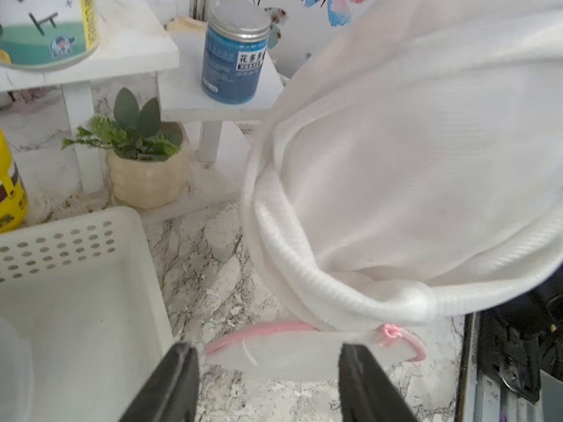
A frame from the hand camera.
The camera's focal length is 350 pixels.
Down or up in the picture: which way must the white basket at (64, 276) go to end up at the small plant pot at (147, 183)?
up

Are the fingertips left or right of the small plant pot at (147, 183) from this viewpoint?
right

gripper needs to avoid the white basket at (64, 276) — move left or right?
right

